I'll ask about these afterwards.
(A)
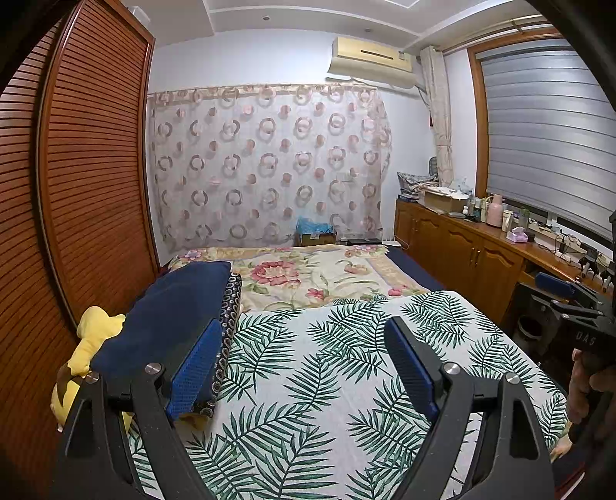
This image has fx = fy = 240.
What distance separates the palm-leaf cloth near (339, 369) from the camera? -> About 1 ft
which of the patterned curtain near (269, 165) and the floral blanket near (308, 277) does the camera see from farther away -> The patterned curtain
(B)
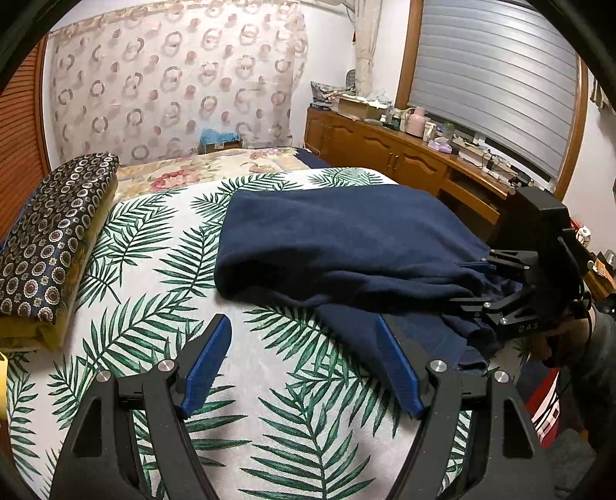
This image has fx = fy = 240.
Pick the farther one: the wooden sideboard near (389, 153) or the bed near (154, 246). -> The wooden sideboard
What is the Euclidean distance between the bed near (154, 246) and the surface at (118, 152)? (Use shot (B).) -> About 6 ft
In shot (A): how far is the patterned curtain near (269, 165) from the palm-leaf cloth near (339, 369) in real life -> About 6 ft
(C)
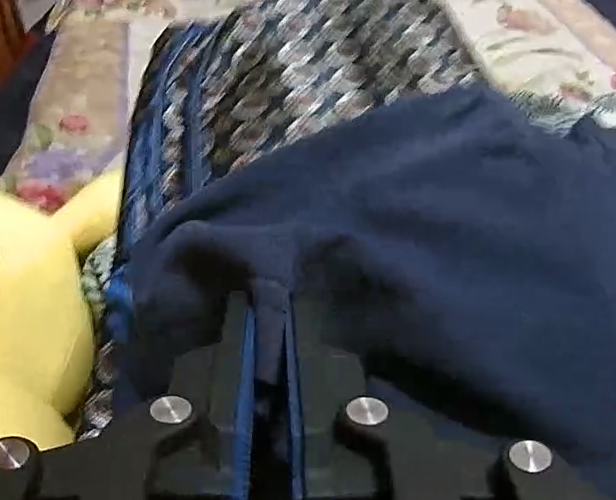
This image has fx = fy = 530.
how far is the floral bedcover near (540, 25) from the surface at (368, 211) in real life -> About 3 ft
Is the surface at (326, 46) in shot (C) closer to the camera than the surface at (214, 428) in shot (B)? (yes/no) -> No
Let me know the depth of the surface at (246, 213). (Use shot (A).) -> About 7 ft
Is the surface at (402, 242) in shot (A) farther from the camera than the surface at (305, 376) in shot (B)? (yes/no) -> Yes
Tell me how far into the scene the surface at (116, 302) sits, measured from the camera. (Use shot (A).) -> About 2 ft
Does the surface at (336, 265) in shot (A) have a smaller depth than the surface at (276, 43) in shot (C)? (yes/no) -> No
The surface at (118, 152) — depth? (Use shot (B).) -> About 4 ft
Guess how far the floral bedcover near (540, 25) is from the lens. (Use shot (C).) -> About 3 ft
